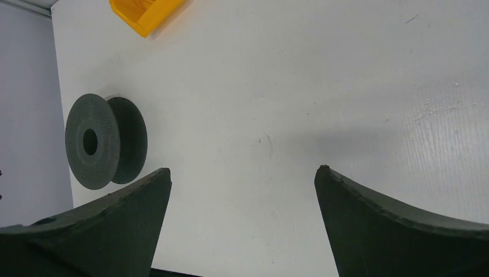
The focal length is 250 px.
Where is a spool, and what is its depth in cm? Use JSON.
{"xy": [106, 135], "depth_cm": 48.0}
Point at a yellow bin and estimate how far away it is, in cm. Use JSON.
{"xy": [148, 18], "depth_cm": 45.0}
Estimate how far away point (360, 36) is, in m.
0.316
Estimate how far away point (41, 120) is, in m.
0.686
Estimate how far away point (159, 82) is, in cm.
50.0
